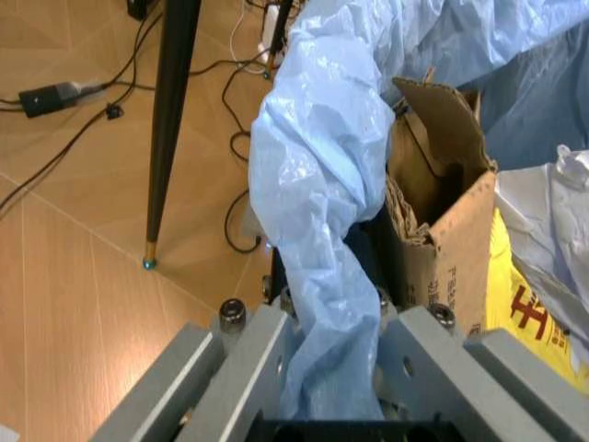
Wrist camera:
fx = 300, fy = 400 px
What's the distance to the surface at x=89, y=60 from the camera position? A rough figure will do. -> approx. 100 cm
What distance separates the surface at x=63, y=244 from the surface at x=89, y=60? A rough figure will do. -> approx. 54 cm
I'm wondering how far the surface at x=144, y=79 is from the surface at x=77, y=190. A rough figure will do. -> approx. 39 cm
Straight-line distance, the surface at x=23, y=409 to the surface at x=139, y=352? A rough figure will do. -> approx. 21 cm
